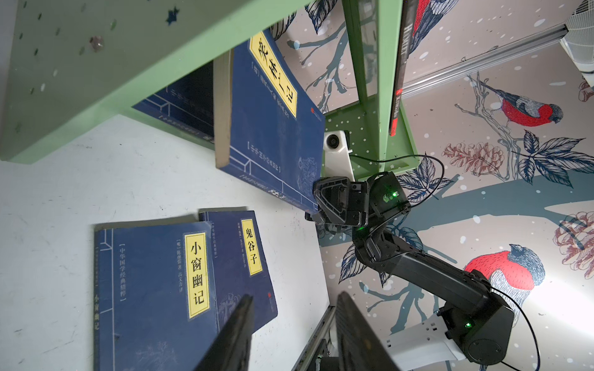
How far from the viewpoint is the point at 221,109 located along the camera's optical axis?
0.121 m

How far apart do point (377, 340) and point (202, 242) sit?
0.892 feet

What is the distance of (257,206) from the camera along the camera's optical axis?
1.554 ft

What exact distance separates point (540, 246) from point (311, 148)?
83.5cm

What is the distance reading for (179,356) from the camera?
0.236 m

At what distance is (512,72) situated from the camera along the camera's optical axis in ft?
2.412

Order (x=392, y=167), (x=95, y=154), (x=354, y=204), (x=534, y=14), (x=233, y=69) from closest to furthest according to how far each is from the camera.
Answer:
1. (x=233, y=69)
2. (x=95, y=154)
3. (x=354, y=204)
4. (x=392, y=167)
5. (x=534, y=14)

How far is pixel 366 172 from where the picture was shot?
532 millimetres

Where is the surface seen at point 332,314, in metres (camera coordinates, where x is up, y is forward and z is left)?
(-0.437, 0.785, -0.129)

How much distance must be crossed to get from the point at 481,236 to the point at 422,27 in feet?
2.079

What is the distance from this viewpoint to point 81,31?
12.2 centimetres

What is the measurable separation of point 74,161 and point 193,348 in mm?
223

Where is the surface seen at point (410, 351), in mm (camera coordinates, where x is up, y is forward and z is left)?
(-314, 443, -231)

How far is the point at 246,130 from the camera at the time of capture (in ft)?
0.430

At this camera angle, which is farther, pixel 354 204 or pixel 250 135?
pixel 354 204

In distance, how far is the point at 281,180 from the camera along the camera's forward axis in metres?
0.175

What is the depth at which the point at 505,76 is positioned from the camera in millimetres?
740

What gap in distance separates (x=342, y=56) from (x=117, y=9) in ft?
2.178

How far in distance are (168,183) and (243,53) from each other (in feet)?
0.685

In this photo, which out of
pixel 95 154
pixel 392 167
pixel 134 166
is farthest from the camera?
pixel 392 167

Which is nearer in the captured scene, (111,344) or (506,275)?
(111,344)

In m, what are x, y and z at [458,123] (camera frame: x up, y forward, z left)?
(0.212, 0.772, -0.584)

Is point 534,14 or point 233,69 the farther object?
point 534,14
